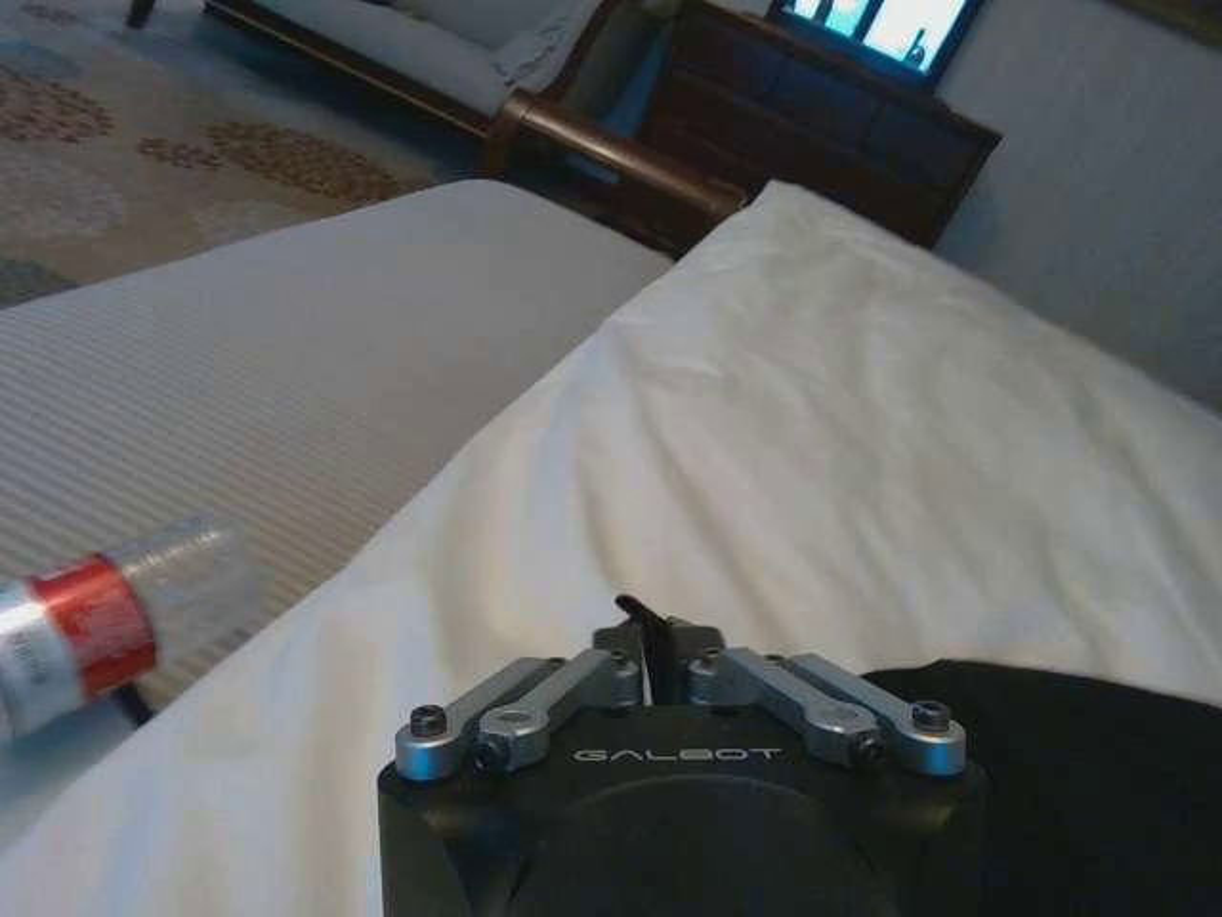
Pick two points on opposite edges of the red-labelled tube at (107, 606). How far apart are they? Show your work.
Physical size ≈ 6.0 cm
Opposite edges: (84, 558), (141, 677)
Size in pixels = sqrt((141 - 84)^2 + (677 - 558)^2) = 132 px
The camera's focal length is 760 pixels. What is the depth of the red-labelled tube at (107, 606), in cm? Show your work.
Distance from the camera = focal length * physical size / size in pixels = 760 * 6.0 / 132 = 34.5 cm
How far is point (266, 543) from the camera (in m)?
0.485
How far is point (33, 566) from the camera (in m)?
0.410
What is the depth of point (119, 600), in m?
0.332
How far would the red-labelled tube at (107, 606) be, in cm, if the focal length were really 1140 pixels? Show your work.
Distance from the camera = focal length * physical size / size in pixels = 1140 * 6.0 / 132 = 51.8 cm
